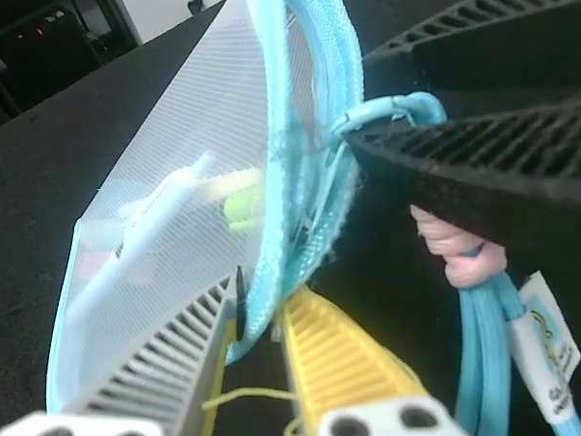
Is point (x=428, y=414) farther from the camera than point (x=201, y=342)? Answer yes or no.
no
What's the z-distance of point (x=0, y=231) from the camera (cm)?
39.7 cm
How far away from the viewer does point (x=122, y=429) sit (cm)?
6.3 cm
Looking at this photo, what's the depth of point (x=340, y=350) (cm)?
8.2 cm
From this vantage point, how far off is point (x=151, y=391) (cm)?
7.6 cm
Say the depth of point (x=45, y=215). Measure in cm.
39.5 cm
